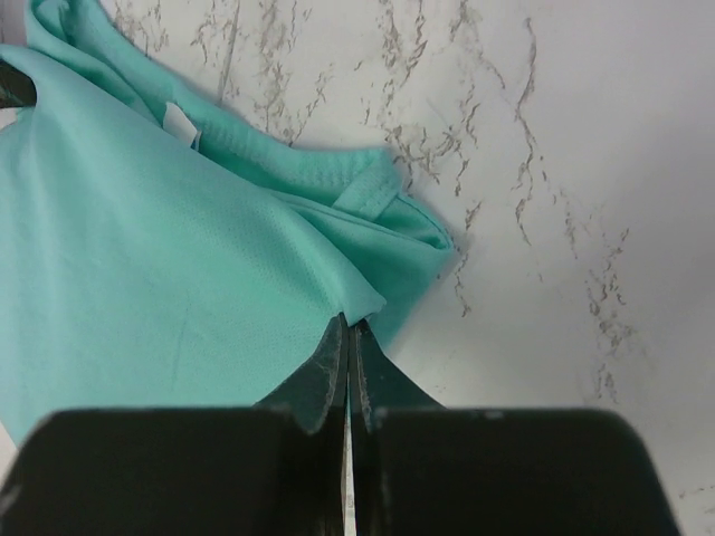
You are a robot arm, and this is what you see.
- I want to know how far the surface at (x=581, y=315) is from the camera. No need to be exact. Don't use digits.
- One hundred forty-three millimetres
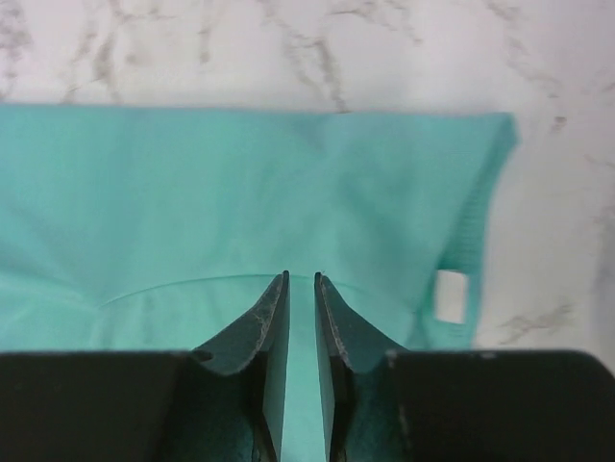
- I want to know how far the surface at (x=576, y=327) is from the camera. No need to be exact. Don't use digits.
- One hundred ninety-two millimetres
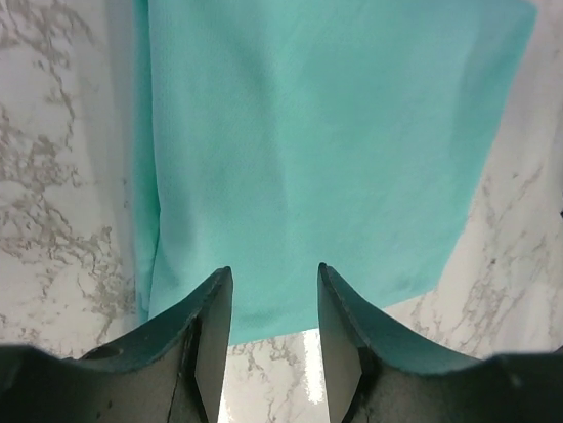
- I want to know how far the surface at (x=332, y=167) is from the camera. No need to be exact. Don't use digits.
- Two hundred nine millimetres
